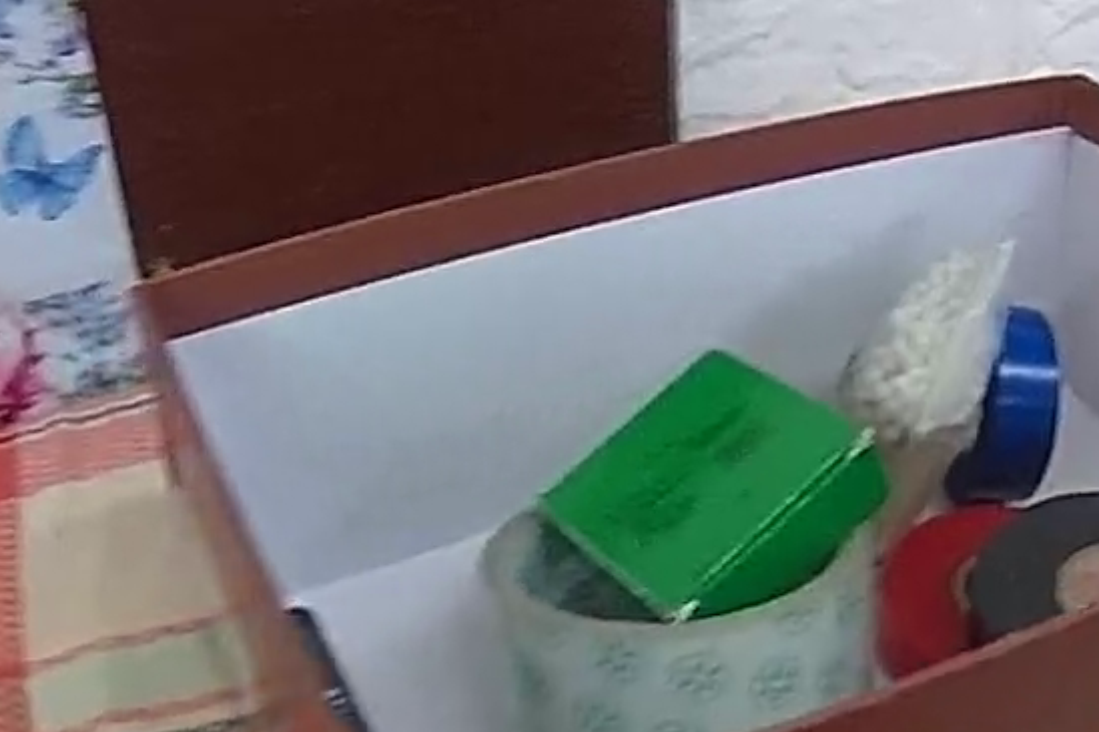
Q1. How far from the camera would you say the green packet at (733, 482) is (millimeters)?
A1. It's about 324 mm away.

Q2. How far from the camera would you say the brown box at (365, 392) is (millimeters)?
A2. It's about 379 mm away.

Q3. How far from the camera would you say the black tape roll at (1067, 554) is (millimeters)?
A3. It's about 351 mm away.

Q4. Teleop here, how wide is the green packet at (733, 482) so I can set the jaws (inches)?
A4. About 2.4 in.

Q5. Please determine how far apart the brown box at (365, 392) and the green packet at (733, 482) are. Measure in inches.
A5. My estimate is 4.1 in.

